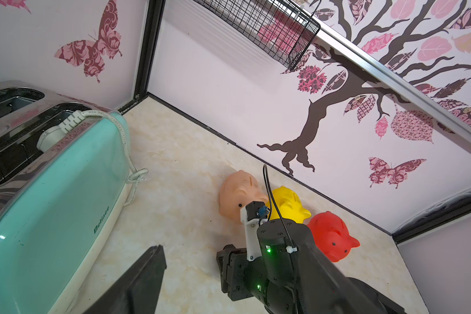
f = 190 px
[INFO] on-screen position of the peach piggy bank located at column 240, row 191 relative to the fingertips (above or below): above
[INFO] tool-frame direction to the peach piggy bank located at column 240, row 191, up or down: down
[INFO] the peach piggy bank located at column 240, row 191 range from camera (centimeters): 42
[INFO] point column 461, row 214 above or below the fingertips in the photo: above
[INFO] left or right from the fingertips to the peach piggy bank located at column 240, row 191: right
